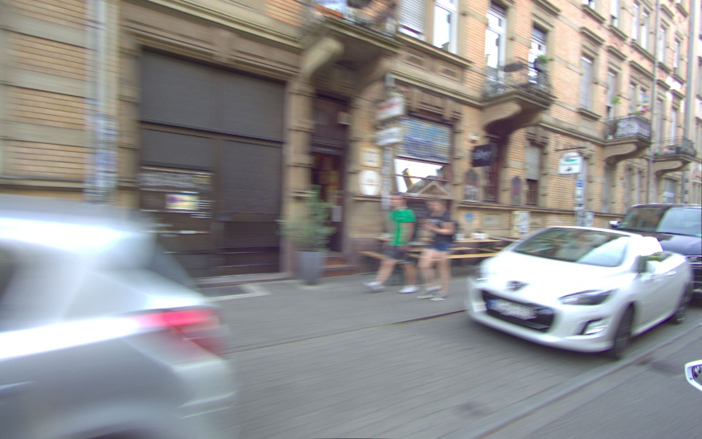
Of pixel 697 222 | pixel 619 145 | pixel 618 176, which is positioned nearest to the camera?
pixel 697 222

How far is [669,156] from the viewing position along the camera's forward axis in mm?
17154

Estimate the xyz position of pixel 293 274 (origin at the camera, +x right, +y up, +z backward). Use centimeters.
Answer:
(-115, -96, -684)

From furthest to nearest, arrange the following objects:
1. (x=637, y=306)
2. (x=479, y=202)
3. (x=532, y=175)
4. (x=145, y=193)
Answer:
1. (x=532, y=175)
2. (x=479, y=202)
3. (x=145, y=193)
4. (x=637, y=306)

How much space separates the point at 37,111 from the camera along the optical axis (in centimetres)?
488

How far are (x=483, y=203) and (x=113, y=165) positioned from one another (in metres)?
8.82

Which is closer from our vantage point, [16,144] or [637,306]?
[637,306]

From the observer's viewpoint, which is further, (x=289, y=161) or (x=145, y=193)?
(x=289, y=161)

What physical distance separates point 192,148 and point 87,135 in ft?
4.73

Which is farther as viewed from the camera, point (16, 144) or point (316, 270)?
point (316, 270)

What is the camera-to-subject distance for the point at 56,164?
4.99 metres

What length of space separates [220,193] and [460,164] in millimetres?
6380

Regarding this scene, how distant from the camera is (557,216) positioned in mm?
12972

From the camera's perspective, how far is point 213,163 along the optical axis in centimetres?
635

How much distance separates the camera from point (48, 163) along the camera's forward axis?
4962 mm

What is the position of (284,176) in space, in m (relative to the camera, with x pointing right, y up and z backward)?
(-1.36, 0.86, -7.10)

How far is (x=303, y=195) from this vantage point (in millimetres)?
7118

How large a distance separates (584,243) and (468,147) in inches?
168

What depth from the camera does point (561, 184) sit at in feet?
42.8

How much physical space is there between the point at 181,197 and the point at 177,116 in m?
1.28

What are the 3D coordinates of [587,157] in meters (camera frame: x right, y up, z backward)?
(9.19, 2.45, -14.18)

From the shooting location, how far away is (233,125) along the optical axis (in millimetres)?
6544

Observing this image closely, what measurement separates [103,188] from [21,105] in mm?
1344
